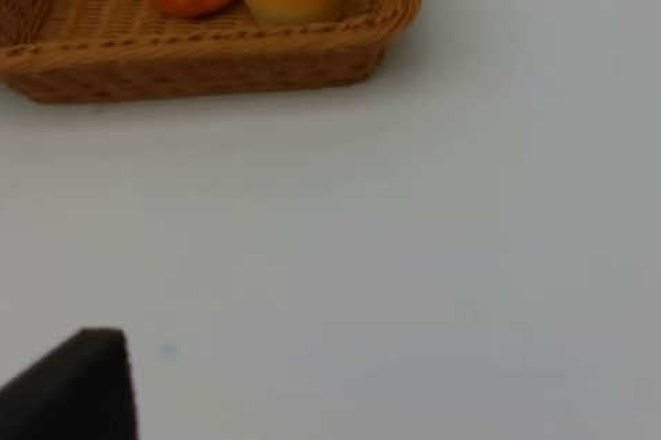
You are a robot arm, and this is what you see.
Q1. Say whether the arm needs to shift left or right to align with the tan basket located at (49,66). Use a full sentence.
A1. In the photo, the tan basket located at (49,66) is found to the left of the gripper.

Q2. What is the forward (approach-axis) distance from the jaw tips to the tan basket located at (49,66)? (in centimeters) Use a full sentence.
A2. In the pointing direction, the distance still to close between the jaws and the tan basket located at (49,66) is 37.0 centimeters.

